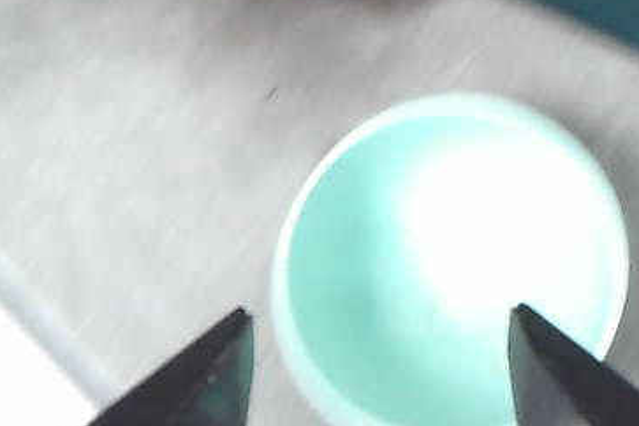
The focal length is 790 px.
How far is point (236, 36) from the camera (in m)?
0.398
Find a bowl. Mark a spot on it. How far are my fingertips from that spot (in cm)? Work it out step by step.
Where the fingertips would meet: at (383, 332), depth ≈ 12.3 cm
Bowl: at (458, 210), depth ≈ 32.7 cm
Ahead = object depth - fingertip depth = 32.7 - 12.3 = 20.4 cm
Right of the fingertips ≈ 3.3 cm
Down from the fingertips ≈ -0.1 cm
Distance = √(ahead² + right² + down²) = √(20.4² + 3.3² + (-0.1)²) = 20.7 cm
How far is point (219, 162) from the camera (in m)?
0.376
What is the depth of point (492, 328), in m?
0.308
